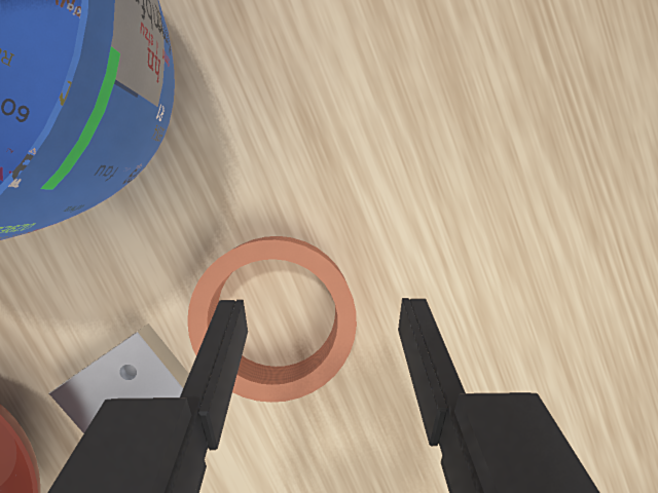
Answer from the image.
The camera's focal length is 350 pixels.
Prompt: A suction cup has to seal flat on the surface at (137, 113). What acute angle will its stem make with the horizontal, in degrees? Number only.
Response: 6

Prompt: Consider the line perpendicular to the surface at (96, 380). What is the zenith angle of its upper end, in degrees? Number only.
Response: 0

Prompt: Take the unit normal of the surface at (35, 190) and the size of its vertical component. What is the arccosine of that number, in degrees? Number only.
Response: 89

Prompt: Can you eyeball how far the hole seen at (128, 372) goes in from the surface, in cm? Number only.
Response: 0.6

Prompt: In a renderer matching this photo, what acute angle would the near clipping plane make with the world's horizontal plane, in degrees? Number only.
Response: 7

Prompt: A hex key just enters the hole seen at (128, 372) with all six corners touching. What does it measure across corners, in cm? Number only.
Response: 1.0

